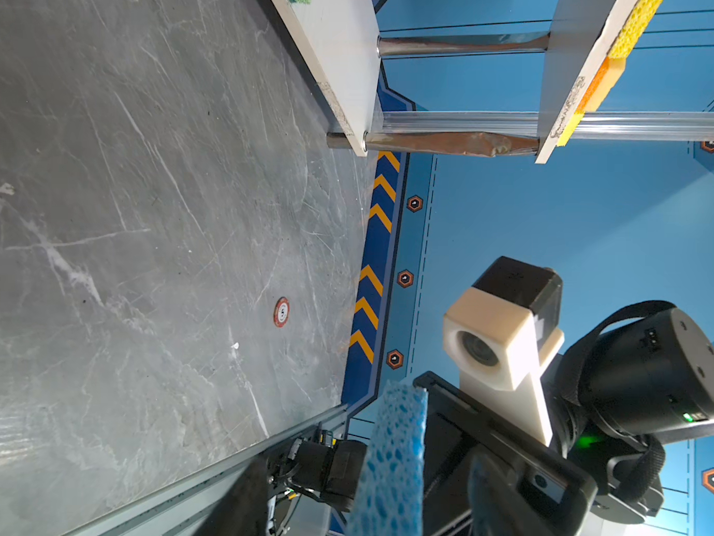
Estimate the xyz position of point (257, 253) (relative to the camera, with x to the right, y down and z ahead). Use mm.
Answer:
(-121, -15, 429)

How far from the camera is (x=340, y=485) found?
1.617 feet

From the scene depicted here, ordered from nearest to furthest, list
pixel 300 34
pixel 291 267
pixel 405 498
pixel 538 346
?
pixel 405 498 < pixel 538 346 < pixel 300 34 < pixel 291 267

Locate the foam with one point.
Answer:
[385,485]

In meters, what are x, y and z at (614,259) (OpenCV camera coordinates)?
(0.602, -0.018, 0.790)

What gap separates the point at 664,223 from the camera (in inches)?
30.67

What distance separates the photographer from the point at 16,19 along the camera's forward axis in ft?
0.640

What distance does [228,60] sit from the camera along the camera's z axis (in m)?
0.351

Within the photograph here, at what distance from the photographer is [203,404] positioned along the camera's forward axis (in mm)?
363

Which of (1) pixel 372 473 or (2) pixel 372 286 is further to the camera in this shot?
(2) pixel 372 286

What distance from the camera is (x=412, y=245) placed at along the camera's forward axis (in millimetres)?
929

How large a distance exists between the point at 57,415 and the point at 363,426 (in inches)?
28.55

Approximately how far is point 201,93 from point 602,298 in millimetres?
869

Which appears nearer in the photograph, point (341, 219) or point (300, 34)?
point (300, 34)

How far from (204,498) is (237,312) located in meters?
0.191

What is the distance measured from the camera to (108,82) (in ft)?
0.798

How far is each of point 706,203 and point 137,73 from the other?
1.079 m

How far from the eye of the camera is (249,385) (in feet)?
1.449
